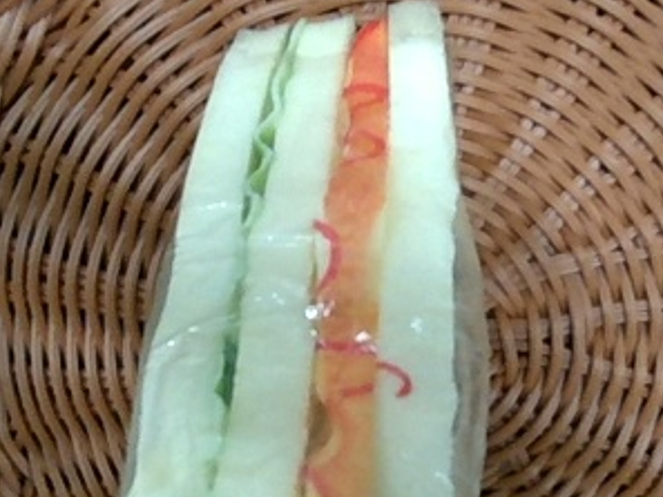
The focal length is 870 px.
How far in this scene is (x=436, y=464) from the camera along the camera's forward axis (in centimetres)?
12.6

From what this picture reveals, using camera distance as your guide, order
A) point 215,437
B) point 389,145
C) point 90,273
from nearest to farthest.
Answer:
point 215,437, point 389,145, point 90,273

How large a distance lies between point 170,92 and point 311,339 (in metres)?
0.10

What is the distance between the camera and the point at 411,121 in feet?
0.51

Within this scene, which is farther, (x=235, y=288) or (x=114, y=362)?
(x=114, y=362)

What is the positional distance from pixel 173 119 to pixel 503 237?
3.33 inches

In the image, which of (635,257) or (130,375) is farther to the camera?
(130,375)

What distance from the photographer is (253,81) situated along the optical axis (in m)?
0.17

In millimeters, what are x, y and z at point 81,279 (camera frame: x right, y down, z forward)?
(-62, 8, 222)

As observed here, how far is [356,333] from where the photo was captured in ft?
0.44

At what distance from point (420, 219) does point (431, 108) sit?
0.081ft

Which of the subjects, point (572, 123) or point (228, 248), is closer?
point (228, 248)

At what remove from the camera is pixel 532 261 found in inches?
8.19

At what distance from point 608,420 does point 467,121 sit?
81mm

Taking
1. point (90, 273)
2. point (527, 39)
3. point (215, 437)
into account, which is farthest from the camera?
point (90, 273)

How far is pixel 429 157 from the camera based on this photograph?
0.496ft

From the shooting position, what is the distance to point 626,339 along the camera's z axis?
0.20 meters

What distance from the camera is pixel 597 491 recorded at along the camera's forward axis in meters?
0.21

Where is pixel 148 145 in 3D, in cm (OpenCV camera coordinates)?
(-4.4, -2.5, 21.5)

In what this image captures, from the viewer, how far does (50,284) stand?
0.724 ft

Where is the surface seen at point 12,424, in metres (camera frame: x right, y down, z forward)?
(-0.082, 0.046, 0.230)

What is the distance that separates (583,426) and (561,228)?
1.97 inches
